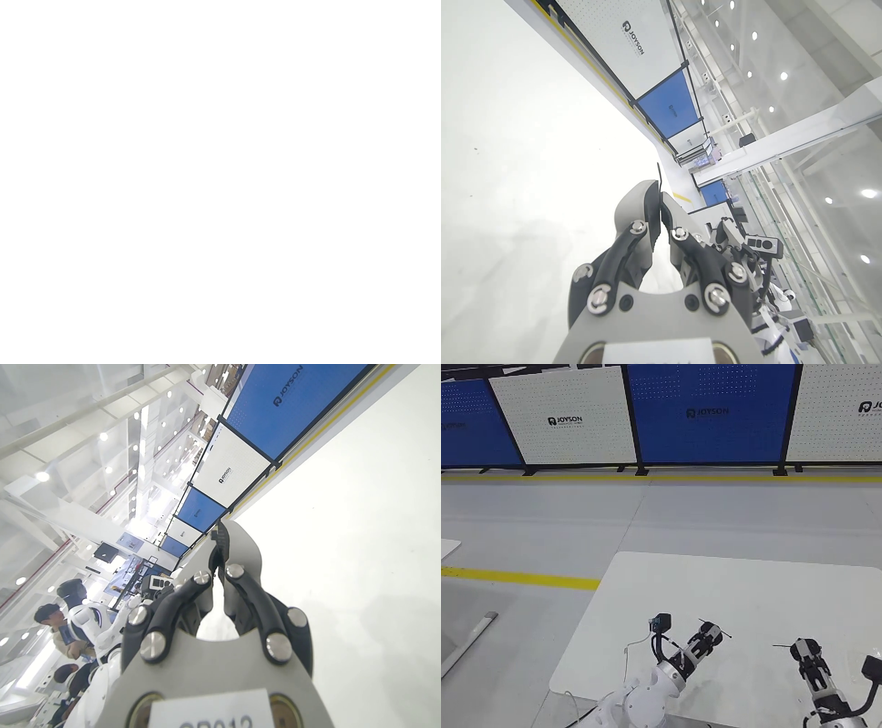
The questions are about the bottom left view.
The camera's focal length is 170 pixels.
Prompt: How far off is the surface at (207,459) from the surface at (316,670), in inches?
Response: 112in

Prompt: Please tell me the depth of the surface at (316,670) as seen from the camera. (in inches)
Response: 8in

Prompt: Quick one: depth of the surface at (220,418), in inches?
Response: 80in

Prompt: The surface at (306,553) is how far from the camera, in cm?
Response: 29cm

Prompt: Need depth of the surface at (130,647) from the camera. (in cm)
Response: 7cm

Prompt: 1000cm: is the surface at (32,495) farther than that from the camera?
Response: no

